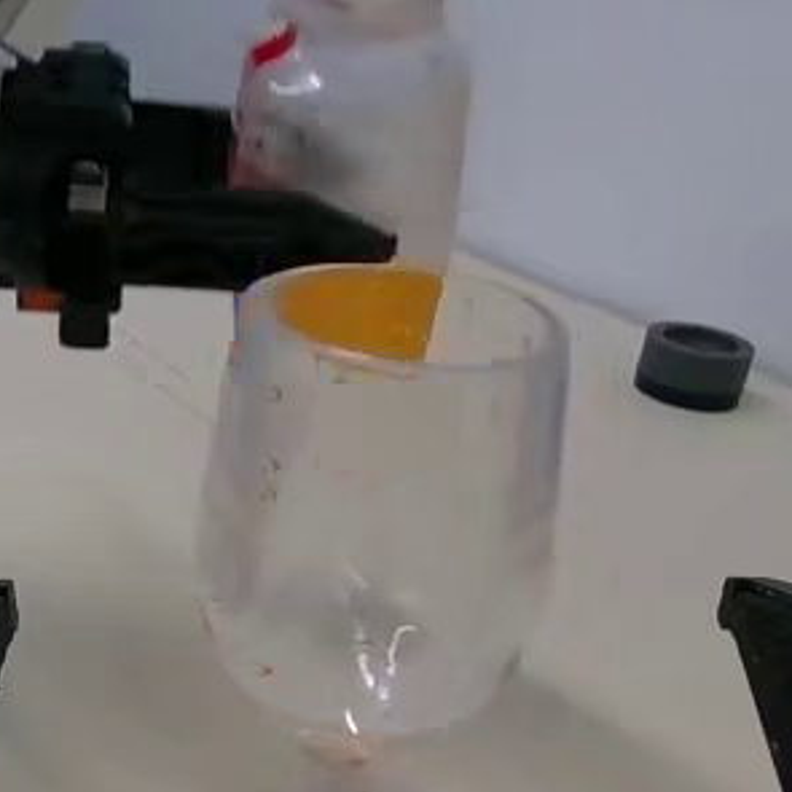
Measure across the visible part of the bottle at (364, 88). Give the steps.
Physical span ~ 5.5 cm
Endpoints: (246, 76), (467, 99)
Span in pixels = sqrt((467 - 246)**2 + (99 - 76)**2) = 222 px
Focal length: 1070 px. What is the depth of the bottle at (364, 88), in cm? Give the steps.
Depth = focal length * physical span / span in pixels = 1070 * 5.5 / 222 = 26.5 cm
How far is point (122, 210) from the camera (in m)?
0.257
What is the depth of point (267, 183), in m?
0.259
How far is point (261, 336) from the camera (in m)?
0.174
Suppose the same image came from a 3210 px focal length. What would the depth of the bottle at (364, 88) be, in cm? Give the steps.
Depth = focal length * physical span / span in pixels = 3210 * 5.5 / 222 = 79.5 cm
